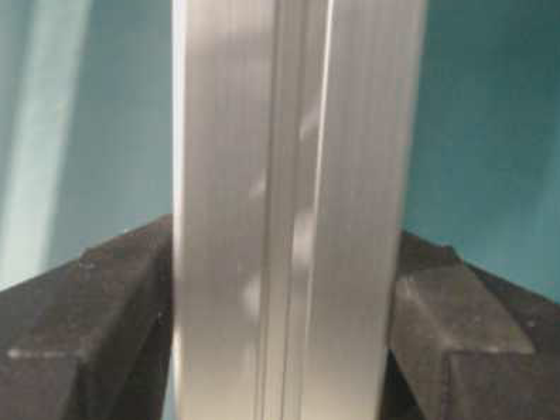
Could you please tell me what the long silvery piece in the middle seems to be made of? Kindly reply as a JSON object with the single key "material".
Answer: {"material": "metal"}
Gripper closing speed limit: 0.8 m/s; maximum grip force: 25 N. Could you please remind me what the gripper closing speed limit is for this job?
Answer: 0.8 m/s
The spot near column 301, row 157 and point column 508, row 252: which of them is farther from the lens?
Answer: Point column 508, row 252.
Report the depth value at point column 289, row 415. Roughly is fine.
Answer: Roughly 12 centimetres.
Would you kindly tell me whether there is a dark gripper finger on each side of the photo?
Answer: Yes, there is a dark gripper finger on each side.
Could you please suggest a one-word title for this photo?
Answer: Grip
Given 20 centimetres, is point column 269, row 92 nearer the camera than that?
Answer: Yes.
